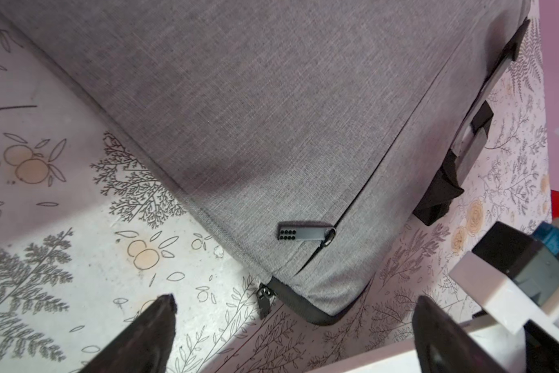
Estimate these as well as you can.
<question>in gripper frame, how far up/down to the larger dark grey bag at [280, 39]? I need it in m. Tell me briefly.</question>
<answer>It's 0.073m up.</answer>
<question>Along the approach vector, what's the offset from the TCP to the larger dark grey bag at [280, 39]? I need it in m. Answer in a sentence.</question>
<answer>The approach-axis offset between the TCP and the larger dark grey bag at [280, 39] is 0.072m.</answer>
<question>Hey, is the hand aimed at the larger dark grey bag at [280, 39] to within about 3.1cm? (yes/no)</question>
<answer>no</answer>
